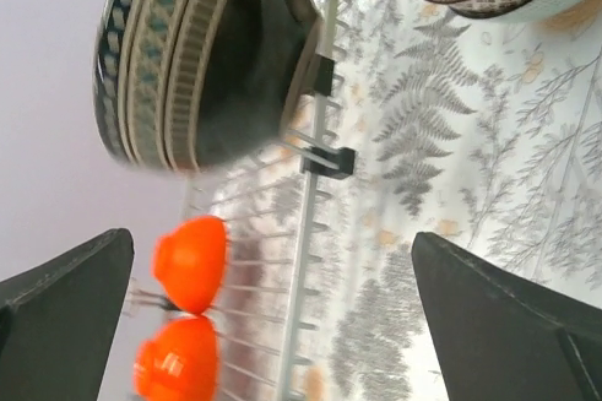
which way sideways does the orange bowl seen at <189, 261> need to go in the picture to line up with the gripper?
right
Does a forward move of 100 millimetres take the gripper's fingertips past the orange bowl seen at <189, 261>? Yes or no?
no
